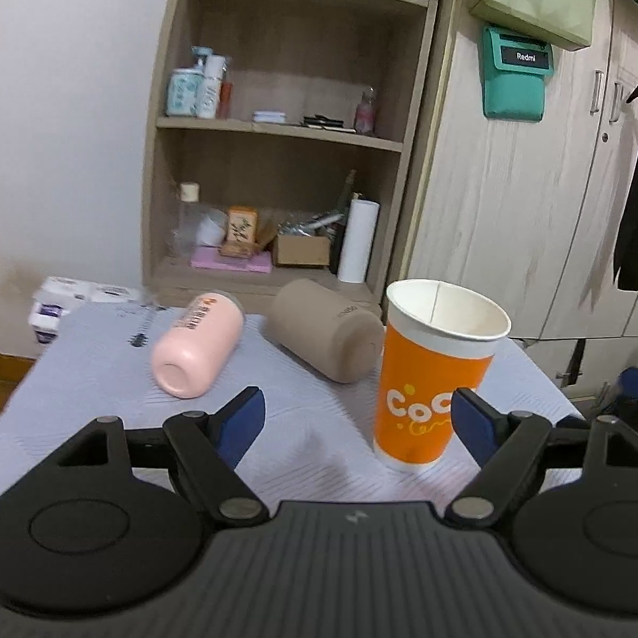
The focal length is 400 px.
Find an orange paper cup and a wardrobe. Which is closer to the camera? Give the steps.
Orange paper cup: at (444, 336), depth ≈ 22.7 cm
Wardrobe: at (523, 205), depth ≈ 71.7 cm
Comparison: 22.7 < 71.7
Closer to the camera: orange paper cup
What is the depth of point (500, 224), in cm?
72.7
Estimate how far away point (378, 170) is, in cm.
81.5
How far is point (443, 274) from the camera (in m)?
0.750
